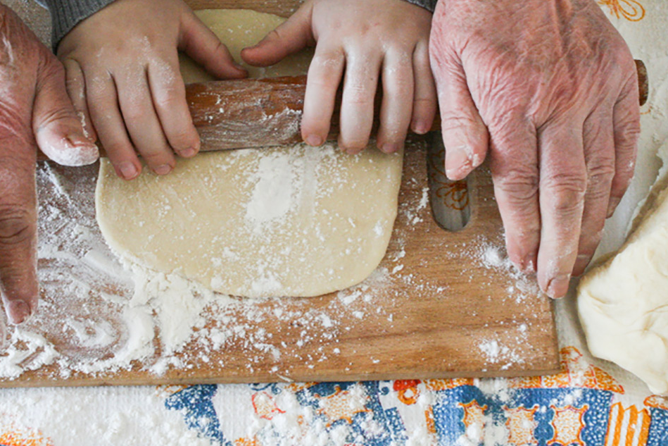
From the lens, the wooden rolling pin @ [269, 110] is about 50.7 cm away.
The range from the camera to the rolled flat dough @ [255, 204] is 52.2 cm.
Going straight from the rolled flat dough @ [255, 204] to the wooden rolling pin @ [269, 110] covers 5.3 cm.
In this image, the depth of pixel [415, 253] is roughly 52.4 cm.
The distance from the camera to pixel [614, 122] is 49.0 cm.
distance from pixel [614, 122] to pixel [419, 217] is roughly 11.5 cm
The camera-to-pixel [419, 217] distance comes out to 53.1 cm.
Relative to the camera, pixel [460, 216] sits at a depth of 54.7 cm.
